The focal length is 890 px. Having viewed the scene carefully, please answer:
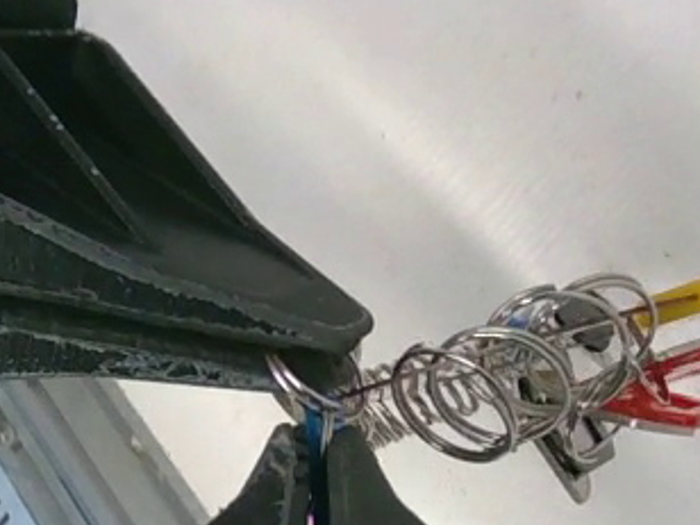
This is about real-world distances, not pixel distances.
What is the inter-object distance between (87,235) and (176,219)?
18mm

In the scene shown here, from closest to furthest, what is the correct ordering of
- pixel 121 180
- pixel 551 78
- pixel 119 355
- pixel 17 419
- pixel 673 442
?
pixel 119 355 < pixel 121 180 < pixel 673 442 < pixel 551 78 < pixel 17 419

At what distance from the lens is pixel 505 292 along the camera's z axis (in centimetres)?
37.4

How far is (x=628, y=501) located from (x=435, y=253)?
131 millimetres

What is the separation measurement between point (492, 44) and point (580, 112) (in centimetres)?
5.3

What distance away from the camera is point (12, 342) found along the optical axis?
13.1 centimetres

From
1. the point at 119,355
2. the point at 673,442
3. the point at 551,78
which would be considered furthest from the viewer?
the point at 551,78

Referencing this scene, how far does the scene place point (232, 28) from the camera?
465 millimetres

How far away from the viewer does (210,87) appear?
1.521 ft

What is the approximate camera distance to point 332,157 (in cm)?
42.4

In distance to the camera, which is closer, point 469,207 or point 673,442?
point 673,442

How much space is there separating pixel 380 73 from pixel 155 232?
0.29m

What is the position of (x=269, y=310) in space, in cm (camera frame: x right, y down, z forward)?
(-1.3, 0.8, 13.7)

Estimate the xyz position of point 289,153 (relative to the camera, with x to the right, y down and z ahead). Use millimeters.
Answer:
(-29, -52, 435)

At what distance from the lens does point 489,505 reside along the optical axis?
0.36 m

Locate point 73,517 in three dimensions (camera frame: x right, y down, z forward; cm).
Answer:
(-14.6, 13.4, 45.2)

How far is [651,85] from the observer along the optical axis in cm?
36.5

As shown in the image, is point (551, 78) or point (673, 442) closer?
point (673, 442)

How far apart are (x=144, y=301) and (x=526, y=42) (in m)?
0.30

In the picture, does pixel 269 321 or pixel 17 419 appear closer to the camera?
pixel 269 321

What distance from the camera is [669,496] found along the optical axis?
33.0 centimetres

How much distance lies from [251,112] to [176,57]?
6.1 centimetres

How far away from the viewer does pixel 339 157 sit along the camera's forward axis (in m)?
0.42
